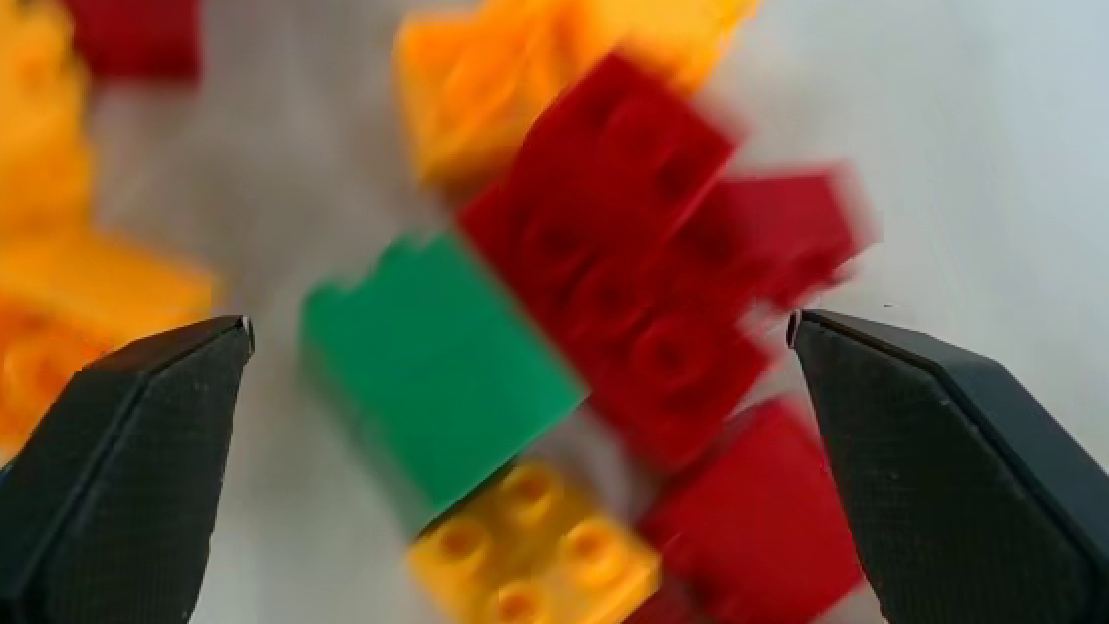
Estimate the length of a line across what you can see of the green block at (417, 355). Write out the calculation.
Physical span ~ 3.8 cm
Edge pixels: (360, 279), (500, 467)
Span in the image = sqrt((500 - 360)**2 + (467 - 279)**2) = 234 px
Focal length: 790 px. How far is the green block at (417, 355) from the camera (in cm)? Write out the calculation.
Depth = focal length * physical span / span in the image = 790 * 3.8 / 234 = 12.8 cm
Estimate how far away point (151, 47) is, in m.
0.153
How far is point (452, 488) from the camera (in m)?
0.119
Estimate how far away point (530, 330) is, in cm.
13.1
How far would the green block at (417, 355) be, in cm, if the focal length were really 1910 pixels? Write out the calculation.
Depth = focal length * physical span / span in the image = 1910 * 3.8 / 234 = 31.0 cm
